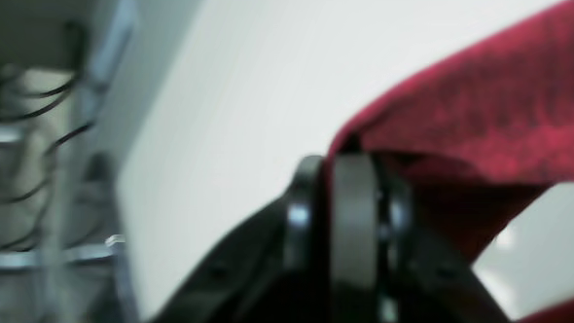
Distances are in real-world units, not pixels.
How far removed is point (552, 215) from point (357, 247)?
14.0cm

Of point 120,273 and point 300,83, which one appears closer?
point 300,83

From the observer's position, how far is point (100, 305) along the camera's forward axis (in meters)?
0.746

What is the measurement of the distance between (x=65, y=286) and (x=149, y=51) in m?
0.531

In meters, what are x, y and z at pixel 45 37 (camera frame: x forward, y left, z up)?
(0.795, 0.327, 0.165)

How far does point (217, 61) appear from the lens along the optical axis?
1.552 ft

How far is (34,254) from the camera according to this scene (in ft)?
4.056

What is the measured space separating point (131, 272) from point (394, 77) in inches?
18.82

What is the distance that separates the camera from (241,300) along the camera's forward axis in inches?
3.22

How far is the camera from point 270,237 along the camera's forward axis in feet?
0.314

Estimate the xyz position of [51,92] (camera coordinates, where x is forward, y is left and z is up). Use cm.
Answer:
(99.1, 40.4, 11.3)

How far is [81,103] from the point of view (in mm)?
861

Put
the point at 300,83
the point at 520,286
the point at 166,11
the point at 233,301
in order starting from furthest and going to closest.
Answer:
the point at 166,11
the point at 300,83
the point at 520,286
the point at 233,301

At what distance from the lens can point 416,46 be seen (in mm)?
274

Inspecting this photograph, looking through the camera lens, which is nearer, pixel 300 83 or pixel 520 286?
pixel 520 286

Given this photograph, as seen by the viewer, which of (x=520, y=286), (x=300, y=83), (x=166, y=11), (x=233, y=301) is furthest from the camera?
(x=166, y=11)

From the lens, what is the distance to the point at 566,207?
195 mm

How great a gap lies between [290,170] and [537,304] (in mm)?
199

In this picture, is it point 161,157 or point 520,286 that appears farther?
point 161,157

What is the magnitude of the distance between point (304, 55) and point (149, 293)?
14.26 inches

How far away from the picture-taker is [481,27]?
241 mm

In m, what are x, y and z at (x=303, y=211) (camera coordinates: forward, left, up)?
(0.095, -0.003, -0.009)

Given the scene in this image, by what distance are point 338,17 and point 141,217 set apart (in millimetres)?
391
